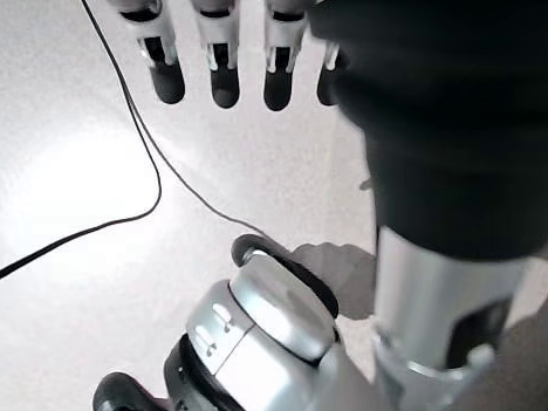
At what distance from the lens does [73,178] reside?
1.908ft

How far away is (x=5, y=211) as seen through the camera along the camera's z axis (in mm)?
561

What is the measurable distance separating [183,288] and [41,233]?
0.24 metres

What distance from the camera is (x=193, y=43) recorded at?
643mm

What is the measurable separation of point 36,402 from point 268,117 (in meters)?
0.58

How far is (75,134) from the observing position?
1.952ft

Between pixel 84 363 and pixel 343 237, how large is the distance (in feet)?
1.51

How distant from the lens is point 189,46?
642mm

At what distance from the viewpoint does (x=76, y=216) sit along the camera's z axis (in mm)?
571

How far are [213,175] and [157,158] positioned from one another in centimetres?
9.8

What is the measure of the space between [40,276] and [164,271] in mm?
194

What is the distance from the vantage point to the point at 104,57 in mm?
624

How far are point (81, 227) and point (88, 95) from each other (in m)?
0.23

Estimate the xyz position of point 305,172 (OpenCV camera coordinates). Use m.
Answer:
(0.052, -0.056, 0.623)

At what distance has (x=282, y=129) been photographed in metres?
0.63

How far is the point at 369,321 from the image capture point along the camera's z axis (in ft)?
1.94

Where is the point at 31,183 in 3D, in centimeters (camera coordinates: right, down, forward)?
(-39.8, -3.6, 57.3)

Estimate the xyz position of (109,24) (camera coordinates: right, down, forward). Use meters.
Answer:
(-0.288, -0.315, 0.636)
